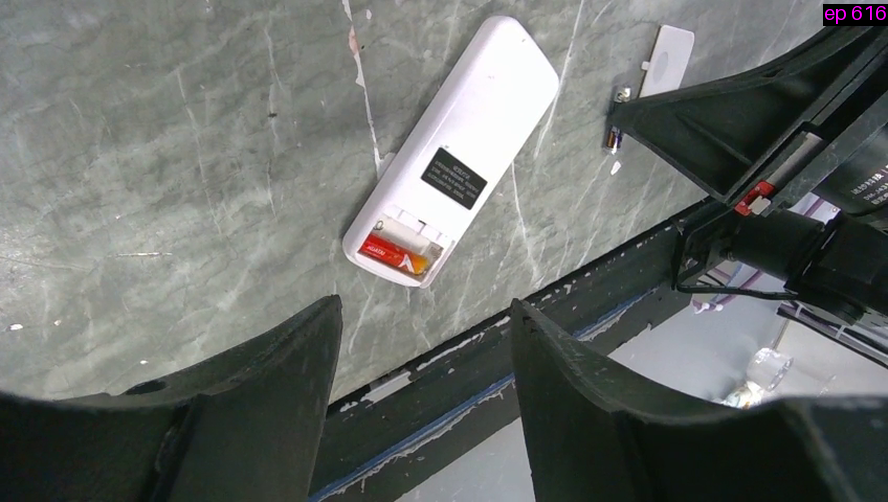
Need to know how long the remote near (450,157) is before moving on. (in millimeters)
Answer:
It measures roughly 131 mm.
